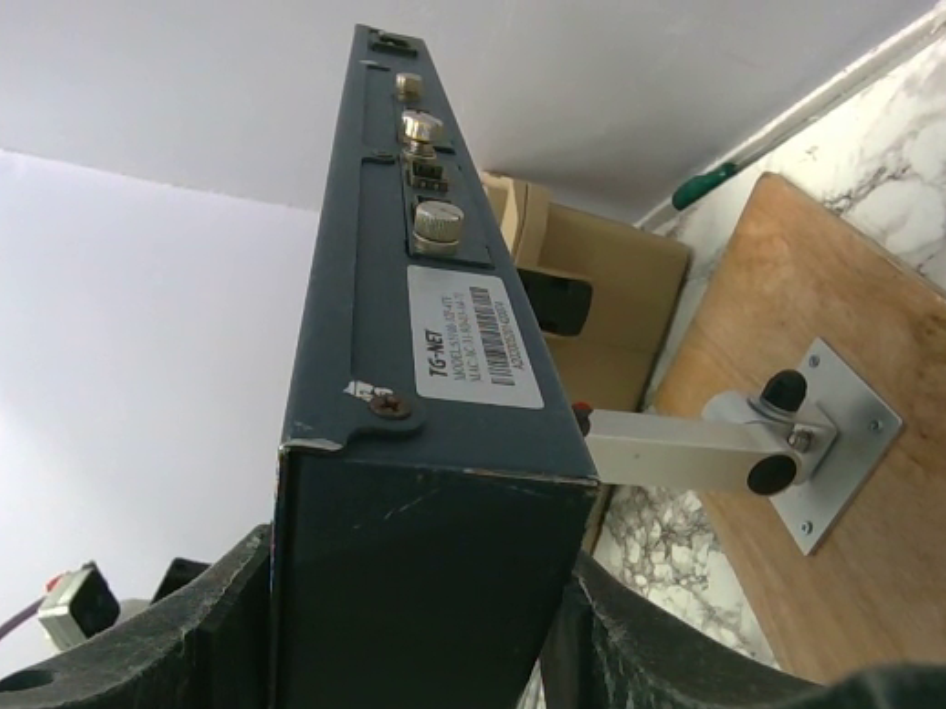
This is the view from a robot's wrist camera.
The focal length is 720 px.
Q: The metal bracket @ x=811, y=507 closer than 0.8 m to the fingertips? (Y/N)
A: Y
